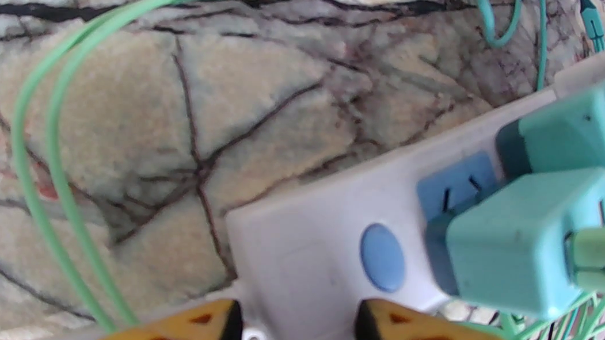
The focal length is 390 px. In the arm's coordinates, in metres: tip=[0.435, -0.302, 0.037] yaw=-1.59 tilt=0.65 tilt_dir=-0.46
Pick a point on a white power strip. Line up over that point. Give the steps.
White power strip: pixel (312, 244)
Spot straight below the gripper: (282, 302)
Offset right in the picture ≈ 0.007 m
Offset up in the picture ≈ 0.016 m
Picture right, in the arm's axes = (cos(yaw), sin(yaw)) = (cos(-1.59), sin(-1.59)) = (-0.019, -1.000)
Picture up, in the arm's axes = (-sin(yaw), cos(yaw)) = (1.000, -0.019)
Move = offset right × picture right + offset up × picture up = 0.007 × (-0.019, -1.000) + 0.016 × (1.000, -0.019) = (0.016, -0.007) m
Goal = tip + move = (0.435, -0.302) + (0.016, -0.007) = (0.451, -0.309) m
Length of the move = √(0.016² + (-0.007)²) = 0.017 m
Lined up before moving (within 0.02 m)? 0.017 < 0.02, so yes
